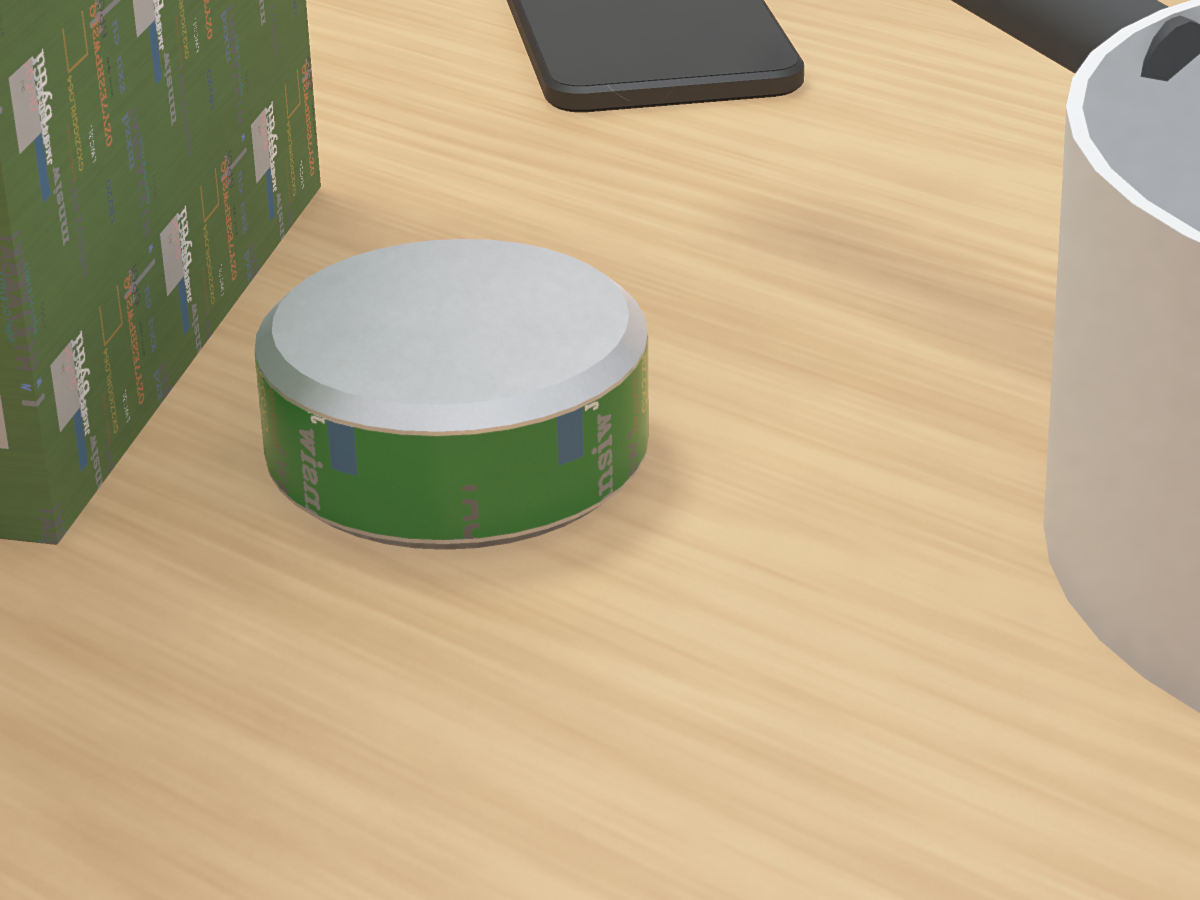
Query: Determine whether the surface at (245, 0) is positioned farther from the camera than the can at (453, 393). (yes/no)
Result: yes
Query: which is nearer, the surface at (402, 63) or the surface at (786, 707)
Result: the surface at (786, 707)
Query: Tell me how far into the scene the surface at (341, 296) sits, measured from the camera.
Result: 551 mm
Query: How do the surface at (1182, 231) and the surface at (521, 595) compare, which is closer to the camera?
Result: the surface at (1182, 231)
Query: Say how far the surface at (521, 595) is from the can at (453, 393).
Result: 43 mm
